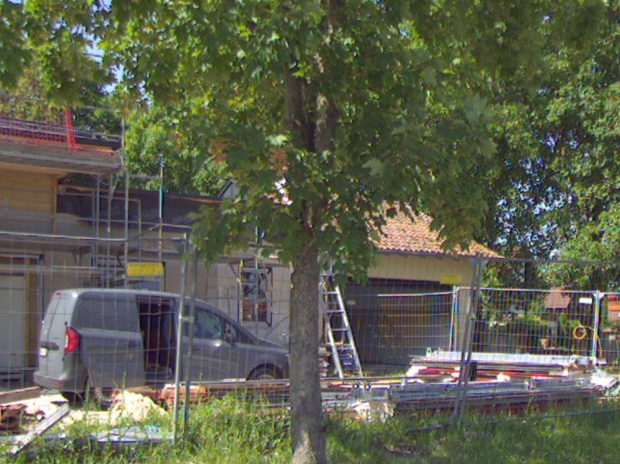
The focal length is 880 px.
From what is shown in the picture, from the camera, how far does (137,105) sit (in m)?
8.97

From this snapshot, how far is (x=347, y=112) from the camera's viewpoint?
7.20 metres

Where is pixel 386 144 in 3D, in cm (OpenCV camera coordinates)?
(60, -66, 721)

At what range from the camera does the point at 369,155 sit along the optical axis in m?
7.05

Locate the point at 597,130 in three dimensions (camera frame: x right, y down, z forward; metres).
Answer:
(9.73, -3.28, 30.99)

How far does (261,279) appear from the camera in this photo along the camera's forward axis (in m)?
23.1

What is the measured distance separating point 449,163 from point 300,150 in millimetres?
1247

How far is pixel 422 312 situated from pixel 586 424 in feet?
60.2

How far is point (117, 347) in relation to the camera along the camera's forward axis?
1311 centimetres

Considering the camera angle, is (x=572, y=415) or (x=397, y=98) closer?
(x=397, y=98)

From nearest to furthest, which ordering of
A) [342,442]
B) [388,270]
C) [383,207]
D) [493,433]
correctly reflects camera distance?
[383,207], [342,442], [493,433], [388,270]

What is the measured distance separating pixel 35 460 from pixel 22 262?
38.3 feet

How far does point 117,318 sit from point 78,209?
7728 millimetres

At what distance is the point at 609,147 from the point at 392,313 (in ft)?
31.6

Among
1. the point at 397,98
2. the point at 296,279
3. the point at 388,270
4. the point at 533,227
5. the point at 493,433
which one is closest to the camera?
the point at 397,98

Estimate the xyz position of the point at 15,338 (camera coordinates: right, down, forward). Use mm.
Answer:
(-6670, 2306, 19596)

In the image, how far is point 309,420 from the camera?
7.26 metres

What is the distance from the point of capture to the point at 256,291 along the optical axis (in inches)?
831

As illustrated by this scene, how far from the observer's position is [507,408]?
34.5ft

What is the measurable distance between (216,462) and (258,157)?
2.41 m

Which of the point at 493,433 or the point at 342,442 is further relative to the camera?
the point at 493,433

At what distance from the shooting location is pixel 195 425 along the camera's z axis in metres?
7.76

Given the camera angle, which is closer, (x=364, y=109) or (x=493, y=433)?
(x=364, y=109)
